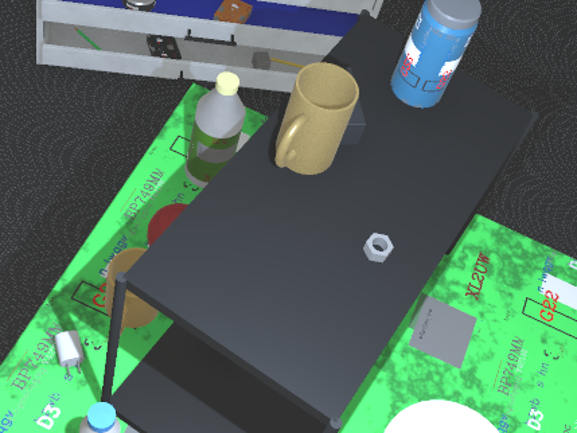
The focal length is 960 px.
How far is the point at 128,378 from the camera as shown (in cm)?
120.0

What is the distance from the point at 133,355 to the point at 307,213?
35.8 centimetres

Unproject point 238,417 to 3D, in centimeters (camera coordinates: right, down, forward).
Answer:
(-6.1, 24.9, 120.1)

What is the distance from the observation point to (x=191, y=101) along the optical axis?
4.879 feet

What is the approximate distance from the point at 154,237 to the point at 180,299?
0.36 m

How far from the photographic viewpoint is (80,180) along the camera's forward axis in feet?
7.99

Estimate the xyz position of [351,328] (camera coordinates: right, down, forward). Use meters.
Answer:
(0.062, 0.110, 0.948)

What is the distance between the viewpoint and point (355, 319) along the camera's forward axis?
0.95 m

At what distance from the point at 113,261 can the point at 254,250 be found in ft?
0.99

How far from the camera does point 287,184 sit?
40.53 inches

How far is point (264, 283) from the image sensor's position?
957 millimetres

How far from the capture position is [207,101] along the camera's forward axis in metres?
1.28

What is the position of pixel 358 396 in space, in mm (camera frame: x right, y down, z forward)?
(92, 236, 1268)

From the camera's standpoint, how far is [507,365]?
1341 mm

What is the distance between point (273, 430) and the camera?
3.938ft
